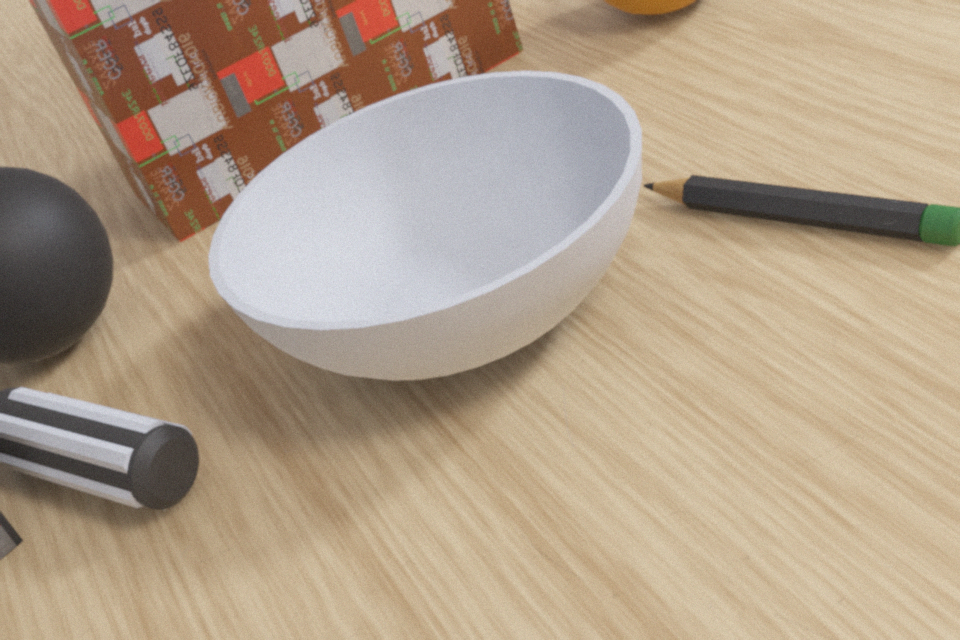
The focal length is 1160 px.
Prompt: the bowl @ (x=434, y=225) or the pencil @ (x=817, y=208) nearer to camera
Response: the pencil

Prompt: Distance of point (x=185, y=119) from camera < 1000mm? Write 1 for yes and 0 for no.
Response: 1

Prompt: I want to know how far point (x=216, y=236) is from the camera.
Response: 343mm

